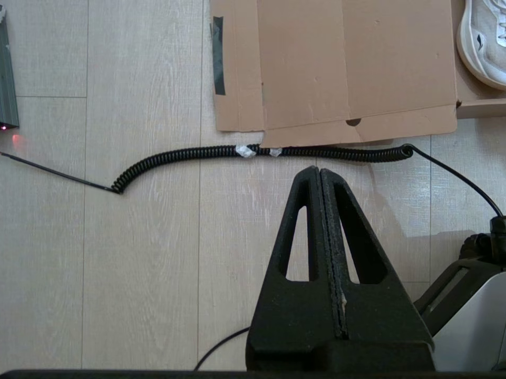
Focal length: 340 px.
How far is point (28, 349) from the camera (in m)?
0.61
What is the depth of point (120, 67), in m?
0.61
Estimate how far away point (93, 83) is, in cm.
60.6
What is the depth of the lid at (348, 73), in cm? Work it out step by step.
Real span: about 39.6 cm
Edge pixels: (213, 73), (456, 73)
Span in the image = 456 - 213 = 243 px
Depth = focal length * real span / span in the image = 340 * 39.6 / 243 = 55.4 cm
